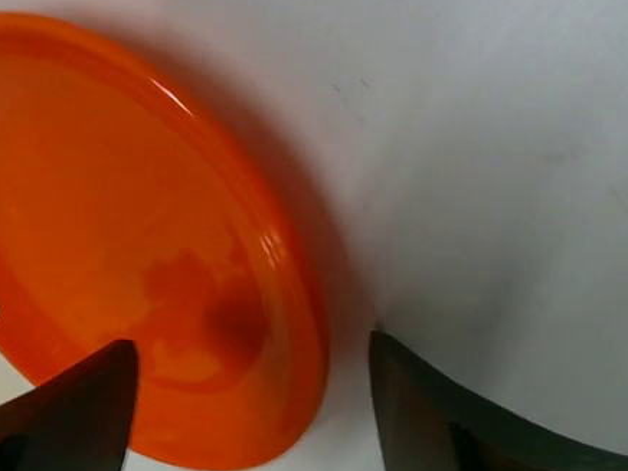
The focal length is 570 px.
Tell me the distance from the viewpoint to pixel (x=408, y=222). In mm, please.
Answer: 130 mm
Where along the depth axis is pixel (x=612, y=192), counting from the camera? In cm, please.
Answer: 11.0 cm
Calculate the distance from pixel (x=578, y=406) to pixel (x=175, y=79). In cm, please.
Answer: 12.4 cm
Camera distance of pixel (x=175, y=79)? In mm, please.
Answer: 137 mm
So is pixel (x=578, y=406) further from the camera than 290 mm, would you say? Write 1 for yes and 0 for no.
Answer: 0
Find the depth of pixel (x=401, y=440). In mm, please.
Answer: 112 mm
